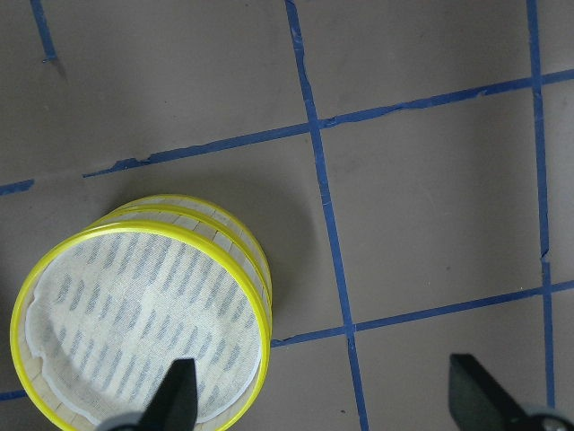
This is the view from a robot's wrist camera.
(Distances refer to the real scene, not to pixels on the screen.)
As the crow flies, pixel (529, 242) to pixel (323, 61) is 31.0 centimetres.
The distance from pixel (300, 296) to pixel (120, 288) is 19.8 centimetres.
distance from pixel (385, 118) to pixel (541, 261) is roughly 25.0 centimetres
Seen from the camera, pixel (300, 296) lies at a depth of 48.2 centimetres.
Ranking pixel (120, 288) and pixel (529, 242) by depth, the farther comes out as pixel (529, 242).
Pixel (422, 54) sits 42.5 centimetres from the camera.
Pixel (541, 261) sits 48.2 centimetres from the camera.
